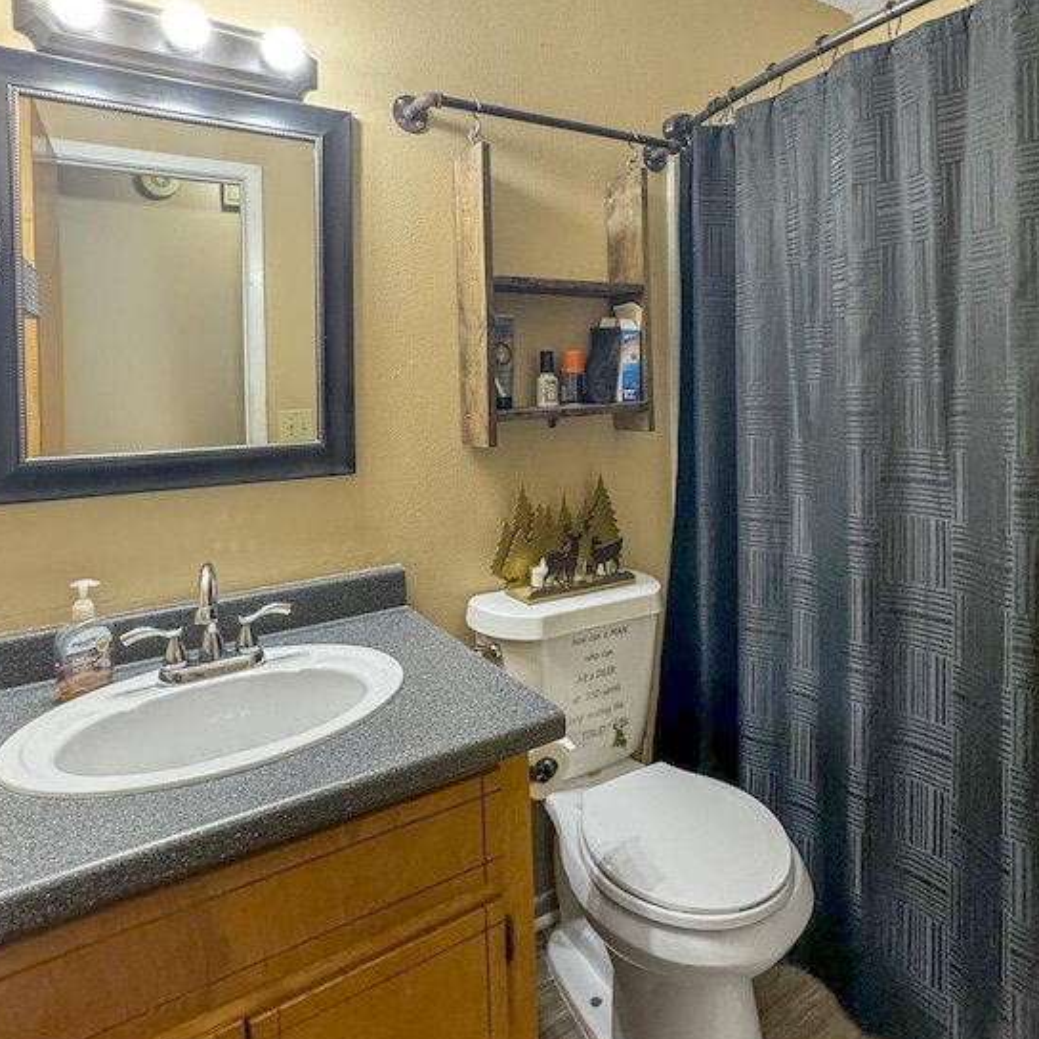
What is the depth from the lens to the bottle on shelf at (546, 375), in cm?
164.7
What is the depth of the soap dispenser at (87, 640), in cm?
111.6
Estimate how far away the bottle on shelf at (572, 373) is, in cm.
168.5
